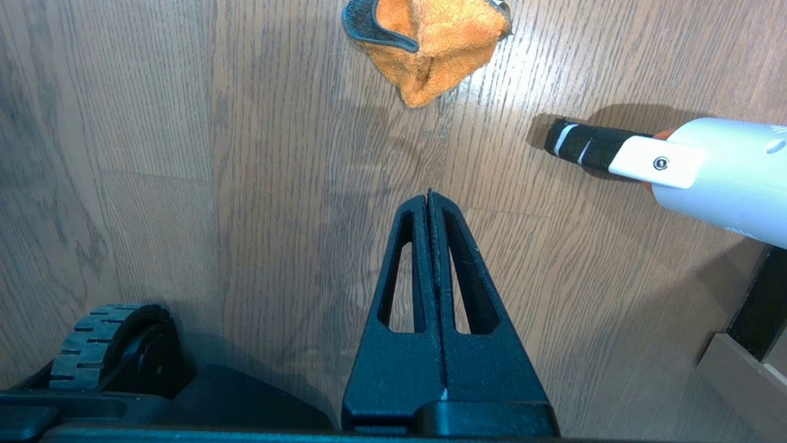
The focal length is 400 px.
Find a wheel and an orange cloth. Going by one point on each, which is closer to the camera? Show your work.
Wheel: pixel (102, 336), depth ≈ 40.1 cm
Orange cloth: pixel (455, 28), depth ≈ 31.5 cm
Compare the depths: 31.5 < 40.1
Answer: orange cloth
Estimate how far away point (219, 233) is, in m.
0.462
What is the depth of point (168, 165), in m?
0.435
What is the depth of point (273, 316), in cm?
49.9
